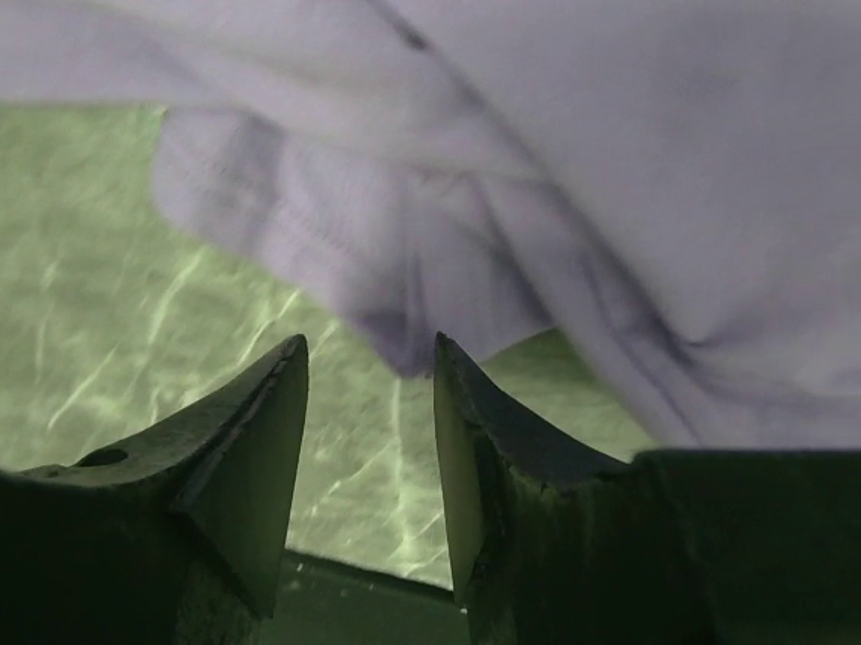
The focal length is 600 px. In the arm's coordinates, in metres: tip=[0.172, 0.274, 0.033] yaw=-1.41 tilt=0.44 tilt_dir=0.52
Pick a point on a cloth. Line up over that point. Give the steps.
Cloth: pixel (484, 132)
Going straight down, the gripper lands at: (384, 311)
Offset right in the image ≈ 0.025 m
Offset up in the image ≈ 0.053 m
Image right, in the arm's axes = (cos(yaw), sin(yaw)) = (cos(-1.41), sin(-1.41)) = (0.160, -0.987)
Image up, in the arm's axes = (-sin(yaw), cos(yaw)) = (0.987, 0.160)
Move = offset right × image right + offset up × image up = 0.025 × (0.160, -0.987) + 0.053 × (0.987, 0.160) = (0.056, -0.016) m
Goal = tip + move = (0.172, 0.274) + (0.056, -0.016) = (0.228, 0.258) m
Length of the move = √(0.056² + (-0.016)²) = 0.058 m
Lined up before moving (within 0.02 m)? 0.058 ≥ 0.02, so no
